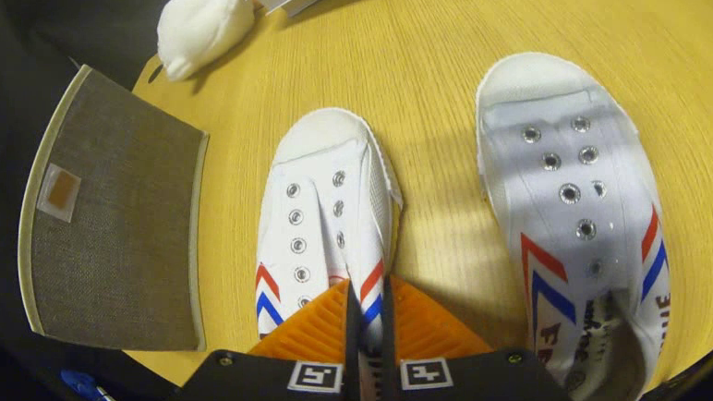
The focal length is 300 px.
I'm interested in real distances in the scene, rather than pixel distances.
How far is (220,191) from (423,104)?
8.45 inches

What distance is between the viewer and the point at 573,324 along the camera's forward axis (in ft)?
0.299

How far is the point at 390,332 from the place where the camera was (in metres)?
0.101

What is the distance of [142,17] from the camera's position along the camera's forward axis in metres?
0.531

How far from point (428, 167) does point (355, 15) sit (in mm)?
218

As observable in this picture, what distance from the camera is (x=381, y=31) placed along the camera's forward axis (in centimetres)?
24.2

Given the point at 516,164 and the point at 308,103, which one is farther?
the point at 308,103

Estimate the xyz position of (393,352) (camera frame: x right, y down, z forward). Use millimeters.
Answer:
(12, 58, 88)

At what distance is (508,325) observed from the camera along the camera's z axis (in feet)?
0.479

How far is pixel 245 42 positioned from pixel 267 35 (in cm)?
4.7

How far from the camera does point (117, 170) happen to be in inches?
7.83

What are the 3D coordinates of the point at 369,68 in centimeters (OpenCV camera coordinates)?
(1.1, -12.9, 23.8)

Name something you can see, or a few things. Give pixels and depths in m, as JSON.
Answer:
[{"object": "bench", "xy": [435, 41], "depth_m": 0.214}, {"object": "box", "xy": [115, 217], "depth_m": 0.193}, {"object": "plush penguin", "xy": [205, 0], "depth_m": 0.280}]

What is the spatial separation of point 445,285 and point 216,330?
21.9cm

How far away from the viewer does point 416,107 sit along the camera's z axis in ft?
0.686

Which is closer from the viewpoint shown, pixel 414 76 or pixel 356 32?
pixel 414 76

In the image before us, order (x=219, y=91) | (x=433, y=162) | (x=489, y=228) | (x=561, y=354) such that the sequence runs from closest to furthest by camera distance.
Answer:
(x=561, y=354) → (x=489, y=228) → (x=433, y=162) → (x=219, y=91)

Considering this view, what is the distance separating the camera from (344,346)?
9.4 centimetres
